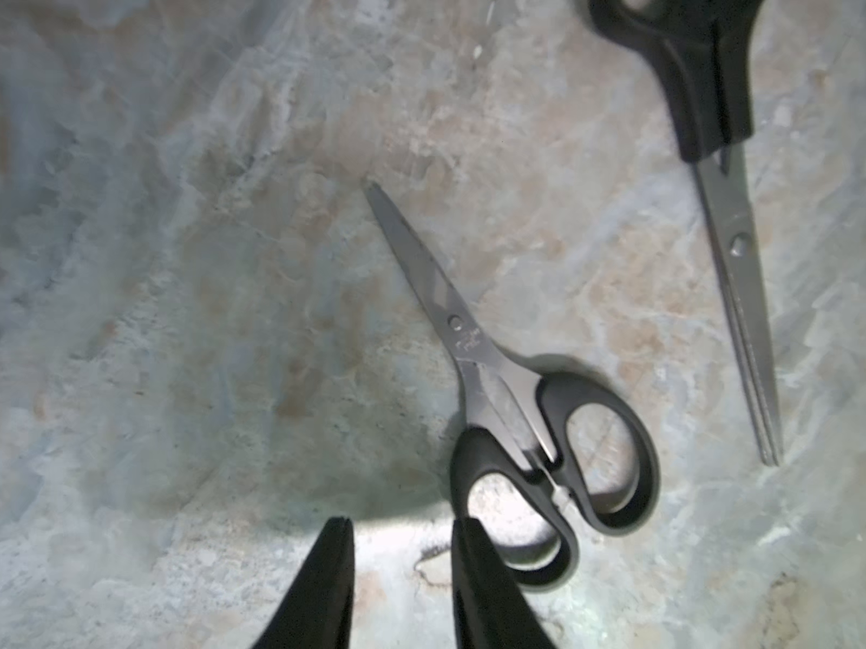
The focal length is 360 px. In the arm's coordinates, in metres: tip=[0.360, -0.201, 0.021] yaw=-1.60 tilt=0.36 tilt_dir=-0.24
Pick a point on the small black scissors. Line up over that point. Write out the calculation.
Small black scissors: at (507, 404)
Going straight down, the gripper lands at: (399, 506)
Error right in the image ≈ 0.032 m
Error up in the image ≈ 0.028 m
Image right, in the arm's axes = (cos(yaw), sin(yaw)) = (cos(-1.60), sin(-1.60)) = (-0.029, -1.000)
Image up, in the arm's axes = (-sin(yaw), cos(yaw)) = (1.000, -0.029)
Move = error right · image right + error up · image up = 0.032 · (-0.029, -1.000) + 0.028 · (1.000, -0.029) = (0.027, -0.033) m
Target = tip + move = (0.360, -0.201) + (0.027, -0.033) = (0.387, -0.234) m
Length of the move = √(0.027² + (-0.033)²) = 0.043 m
Already lined up (within 0.02 m)? 0.043 ≥ 0.02, so no
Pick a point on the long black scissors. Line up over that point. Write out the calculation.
Long black scissors: at (732, 242)
Going straight down, the gripper lands at: (399, 506)
Error right in the image ≈ 0.095 m
Error up in the image ≈ 0.072 m
Image right, in the arm's axes = (cos(yaw), sin(yaw)) = (cos(-1.60), sin(-1.60)) = (-0.029, -1.000)
Image up, in the arm's axes = (-sin(yaw), cos(yaw)) = (1.000, -0.029)
Move = error right · image right + error up · image up = 0.095 · (-0.029, -1.000) + 0.072 · (1.000, -0.029) = (0.069, -0.097) m
Target = tip + move = (0.360, -0.201) + (0.069, -0.097) = (0.429, -0.298) m
Length of the move = √(0.069² + (-0.097)²) = 0.119 m
Already lined up (within 0.02 m)? 0.119 ≥ 0.02, so no
